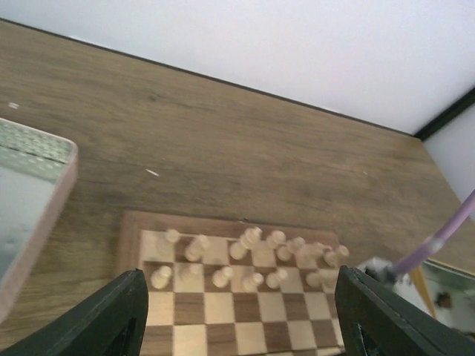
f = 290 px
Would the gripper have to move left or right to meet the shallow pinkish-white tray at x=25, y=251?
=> I'm going with left.
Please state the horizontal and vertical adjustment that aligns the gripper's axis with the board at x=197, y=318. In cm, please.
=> To center the board at x=197, y=318 on the tool axis, the gripper moves 4.2 cm left and 16.3 cm down.
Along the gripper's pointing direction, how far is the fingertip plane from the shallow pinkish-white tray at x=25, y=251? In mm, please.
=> About 115 mm.
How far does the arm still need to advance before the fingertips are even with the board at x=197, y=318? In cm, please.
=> About 12.3 cm.
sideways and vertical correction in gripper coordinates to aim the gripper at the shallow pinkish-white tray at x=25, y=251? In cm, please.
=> Move the gripper 17.5 cm left and 7.9 cm down.
